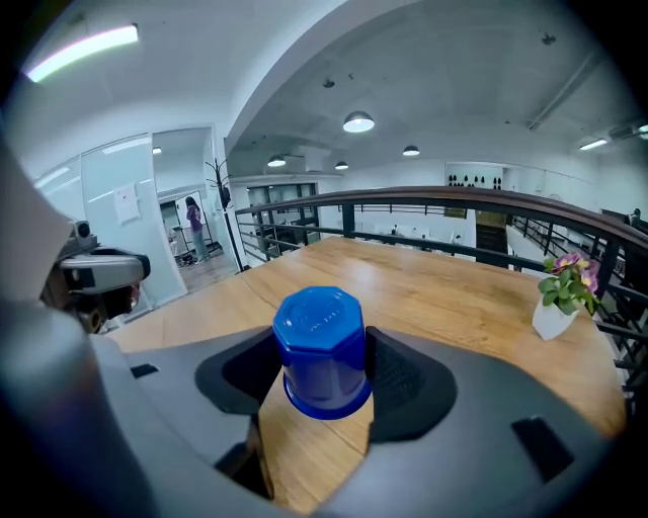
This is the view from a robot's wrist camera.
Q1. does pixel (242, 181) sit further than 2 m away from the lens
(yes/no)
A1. Yes

